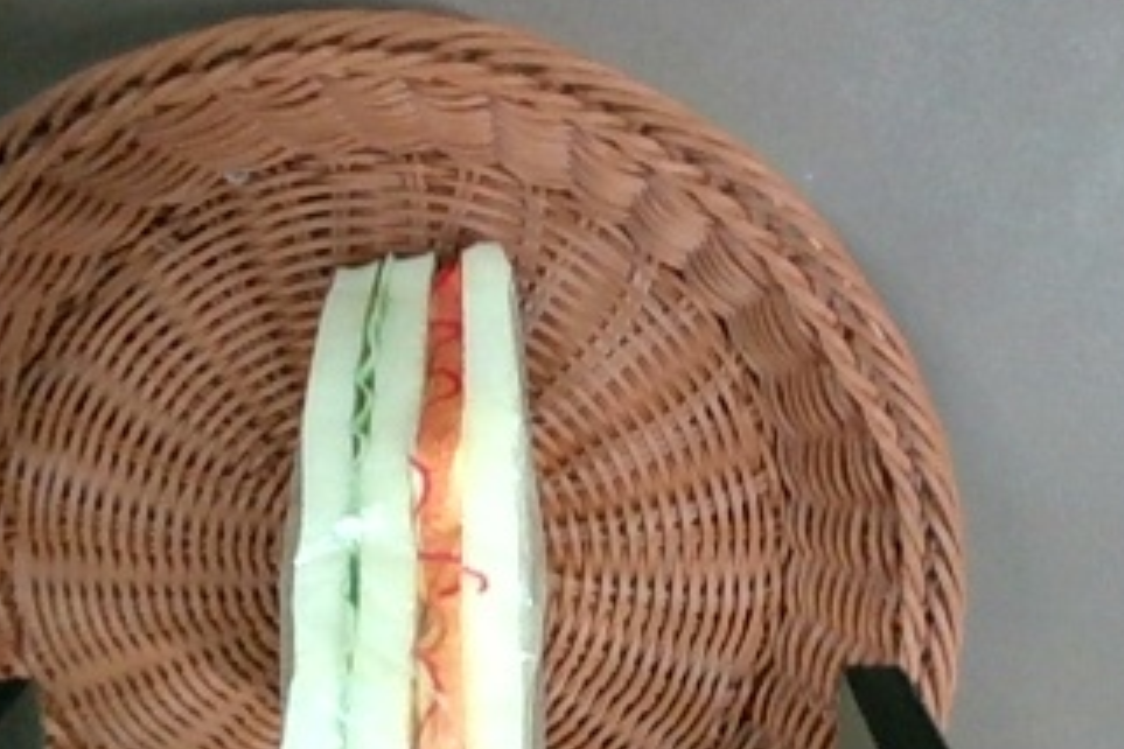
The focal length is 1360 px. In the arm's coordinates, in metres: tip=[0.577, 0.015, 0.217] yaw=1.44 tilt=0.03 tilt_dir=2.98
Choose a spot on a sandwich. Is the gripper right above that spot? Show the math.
Sandwich: pixel (407, 575)
Going straight down, the gripper lands at: (574, 343)
Gap right in the picture ≈ -0.034 m
Gap up in the picture ≈ -0.035 m
Picture right, in the arm's axes = (cos(yaw), sin(yaw)) = (cos(1.44), sin(1.44)) = (0.130, 0.991)
Picture up, in the arm's axes = (-sin(yaw), cos(yaw)) = (-0.991, 0.130)
Move = gap right × picture right + gap up × picture up = -0.034 × (0.130, 0.991) + (-0.035) × (-0.991, 0.130) = (0.030, -0.038) m
New position = tip + move = (0.577, 0.015) + (0.030, -0.038) = (0.607, -0.023) m
Distance to move = √(0.030² + (-0.038)²) = 0.048 m
Lined up (within 0.02 m)? 0.048 ≥ 0.02, so no
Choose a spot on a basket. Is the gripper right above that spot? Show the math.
Basket: pixel (22, 404)
Going straight down, the gripper lands at: (574, 343)
Gap right in the picture ≈ -0.149 m
Gap up in the picture ≈ -0.016 m
Picture right, in the arm's axes = (cos(yaw), sin(yaw)) = (cos(1.44), sin(1.44)) = (0.130, 0.991)
Picture up, in the arm's axes = (-sin(yaw), cos(yaw)) = (-0.991, 0.130)
Move = gap right × picture right + gap up × picture up = -0.149 × (0.130, 0.991) + (-0.016) × (-0.991, 0.130) = (-0.004, -0.150) m
New position = tip + move = (0.577, 0.015) + (-0.004, -0.150) = (0.573, -0.135) m
Distance to move = √((-0.004)² + (-0.150)²) = 0.150 m
Lined up (within 0.02 m)? 0.150 ≥ 0.02, so no
